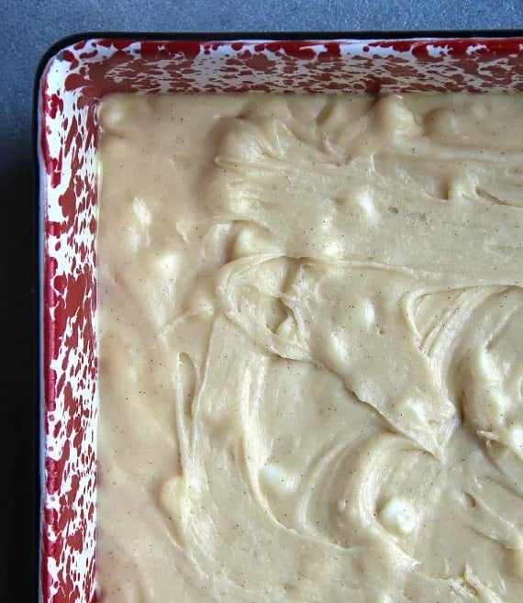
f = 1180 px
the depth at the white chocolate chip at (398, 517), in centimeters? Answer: 30.0
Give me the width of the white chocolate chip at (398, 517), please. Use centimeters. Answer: 0.9
